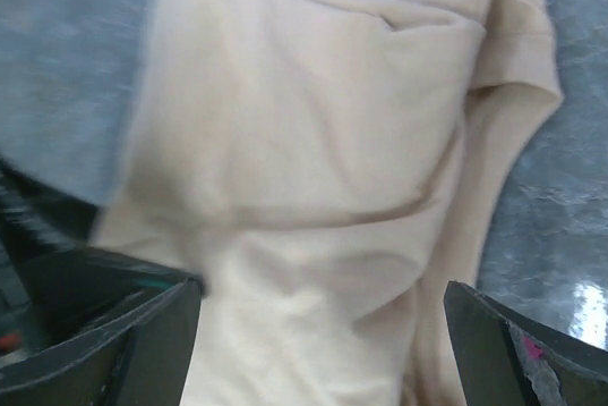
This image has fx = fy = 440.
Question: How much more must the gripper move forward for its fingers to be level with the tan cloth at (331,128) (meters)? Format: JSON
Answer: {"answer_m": 0.096}

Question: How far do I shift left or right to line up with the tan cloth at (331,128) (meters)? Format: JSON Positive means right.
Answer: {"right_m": 0.004}

